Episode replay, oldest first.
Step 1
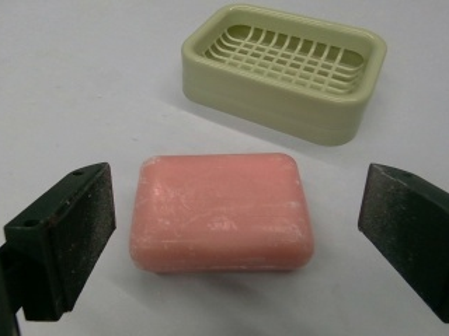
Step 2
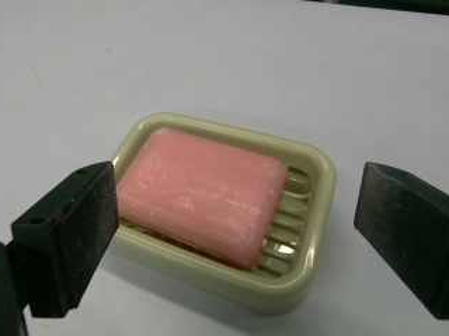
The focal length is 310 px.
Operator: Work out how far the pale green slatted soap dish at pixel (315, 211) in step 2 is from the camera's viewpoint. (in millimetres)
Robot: 147
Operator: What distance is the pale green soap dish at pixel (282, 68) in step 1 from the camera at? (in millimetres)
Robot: 212
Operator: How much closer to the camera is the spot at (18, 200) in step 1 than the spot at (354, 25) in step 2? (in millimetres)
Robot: 118
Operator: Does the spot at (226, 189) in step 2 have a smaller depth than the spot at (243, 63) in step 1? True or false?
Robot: True.
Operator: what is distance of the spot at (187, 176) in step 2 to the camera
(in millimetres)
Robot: 149
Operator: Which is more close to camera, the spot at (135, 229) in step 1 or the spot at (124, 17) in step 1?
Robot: spot at (135, 229) in step 1
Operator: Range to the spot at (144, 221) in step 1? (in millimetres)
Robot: 125
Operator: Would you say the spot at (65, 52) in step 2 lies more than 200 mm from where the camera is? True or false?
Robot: True.
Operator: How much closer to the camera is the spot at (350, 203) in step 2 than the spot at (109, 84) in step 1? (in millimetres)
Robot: 43
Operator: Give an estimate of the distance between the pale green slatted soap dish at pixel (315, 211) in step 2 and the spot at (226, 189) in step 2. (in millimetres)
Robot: 43
